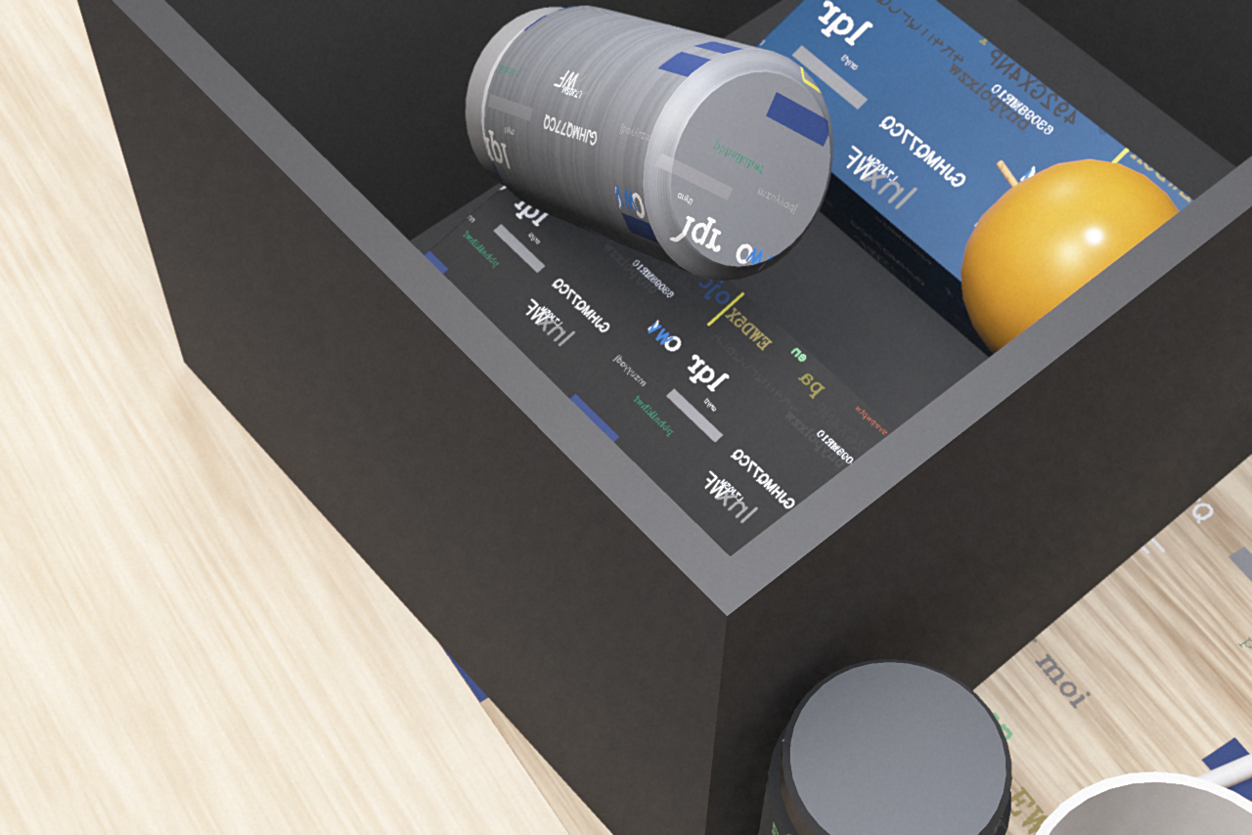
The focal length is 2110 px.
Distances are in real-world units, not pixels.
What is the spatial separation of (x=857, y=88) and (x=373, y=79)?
182mm

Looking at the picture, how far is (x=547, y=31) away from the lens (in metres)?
0.694

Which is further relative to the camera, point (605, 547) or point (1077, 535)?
point (1077, 535)

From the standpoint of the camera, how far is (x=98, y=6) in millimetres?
644

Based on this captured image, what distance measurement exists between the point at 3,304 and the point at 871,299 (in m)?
0.346

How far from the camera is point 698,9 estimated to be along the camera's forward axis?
88.7 cm

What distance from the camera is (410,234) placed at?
2.792ft

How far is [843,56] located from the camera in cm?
80.3

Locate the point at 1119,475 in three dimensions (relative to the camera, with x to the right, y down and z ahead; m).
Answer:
(0.161, 0.019, 0.688)

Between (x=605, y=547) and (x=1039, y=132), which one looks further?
(x=1039, y=132)

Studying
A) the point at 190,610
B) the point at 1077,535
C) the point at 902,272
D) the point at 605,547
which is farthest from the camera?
the point at 902,272

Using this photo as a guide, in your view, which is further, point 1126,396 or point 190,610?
point 190,610

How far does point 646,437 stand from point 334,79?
17.3 cm

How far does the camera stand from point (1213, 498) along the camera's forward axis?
0.794 m

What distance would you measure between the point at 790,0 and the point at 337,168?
0.807ft

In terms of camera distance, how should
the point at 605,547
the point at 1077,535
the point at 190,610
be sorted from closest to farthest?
the point at 605,547, the point at 1077,535, the point at 190,610

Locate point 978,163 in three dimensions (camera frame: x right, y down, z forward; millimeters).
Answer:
(130, -93, 774)

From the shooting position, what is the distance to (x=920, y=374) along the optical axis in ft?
2.690

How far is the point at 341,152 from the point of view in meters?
0.783

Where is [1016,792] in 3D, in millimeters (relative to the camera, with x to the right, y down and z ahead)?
(135, 130, 728)

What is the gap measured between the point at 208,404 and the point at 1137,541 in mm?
354

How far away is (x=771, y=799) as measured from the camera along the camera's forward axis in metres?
0.585

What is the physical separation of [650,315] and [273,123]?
17.5 cm
